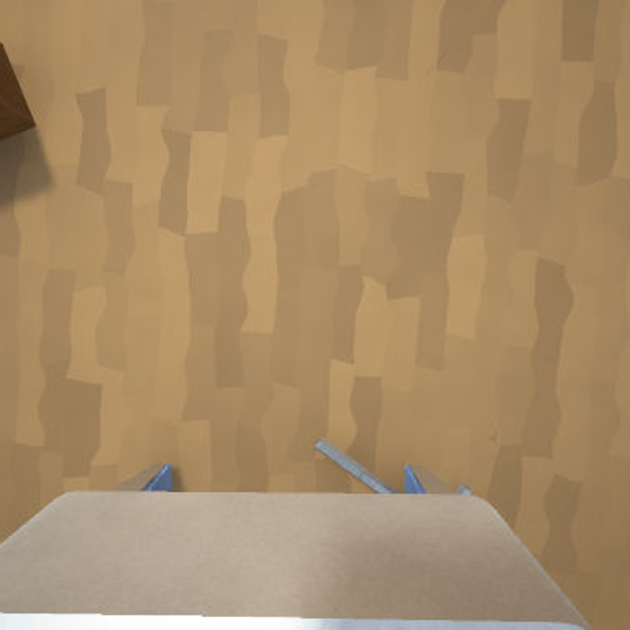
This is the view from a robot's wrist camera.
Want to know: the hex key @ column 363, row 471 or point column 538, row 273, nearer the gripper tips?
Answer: hex key @ column 363, row 471
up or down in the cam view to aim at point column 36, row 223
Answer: up
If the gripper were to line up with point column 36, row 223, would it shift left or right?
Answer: left
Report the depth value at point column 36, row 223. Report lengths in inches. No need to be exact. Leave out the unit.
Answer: 6
